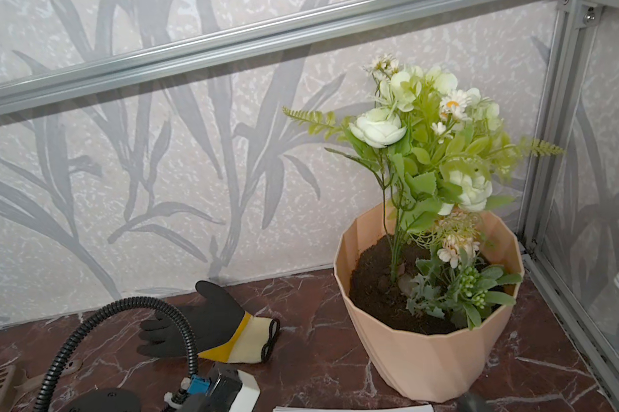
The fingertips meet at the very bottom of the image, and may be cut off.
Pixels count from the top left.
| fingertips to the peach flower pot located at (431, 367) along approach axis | 183 mm |
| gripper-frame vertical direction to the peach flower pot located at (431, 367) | down |
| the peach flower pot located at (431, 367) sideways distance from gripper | 99 mm right |
